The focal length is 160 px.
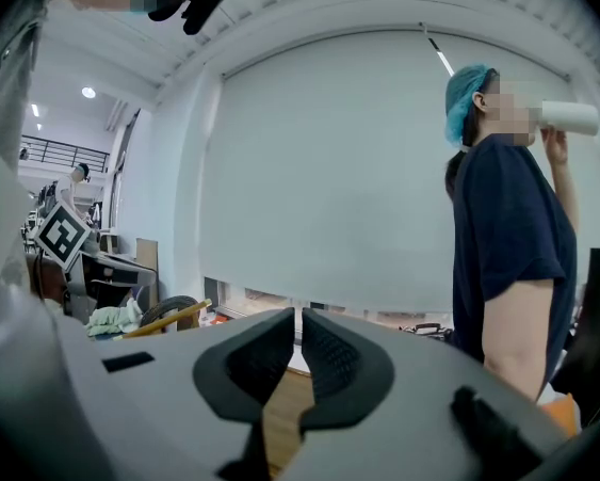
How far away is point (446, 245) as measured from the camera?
0.564 metres

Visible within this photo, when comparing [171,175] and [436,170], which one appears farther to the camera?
[171,175]

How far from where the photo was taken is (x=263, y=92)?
87.0cm

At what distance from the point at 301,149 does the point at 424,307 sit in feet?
3.280

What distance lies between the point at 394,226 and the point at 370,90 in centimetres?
75.6

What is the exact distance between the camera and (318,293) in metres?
0.792

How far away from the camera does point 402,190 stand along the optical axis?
0.625 meters

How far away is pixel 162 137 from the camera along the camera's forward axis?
3.625 ft

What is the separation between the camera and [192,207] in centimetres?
105.3

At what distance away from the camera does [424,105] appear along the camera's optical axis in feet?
1.746

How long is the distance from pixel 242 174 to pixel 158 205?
843 mm

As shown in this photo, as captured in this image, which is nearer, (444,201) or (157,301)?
(444,201)

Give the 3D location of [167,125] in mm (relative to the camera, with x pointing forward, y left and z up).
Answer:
(1075, 1302, 1110)

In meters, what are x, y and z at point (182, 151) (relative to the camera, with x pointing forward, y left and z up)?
(0.916, 0.860, 0.637)

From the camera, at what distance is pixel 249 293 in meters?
1.402

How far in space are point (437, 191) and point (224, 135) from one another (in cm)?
139.7

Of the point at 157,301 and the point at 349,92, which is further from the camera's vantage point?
the point at 157,301
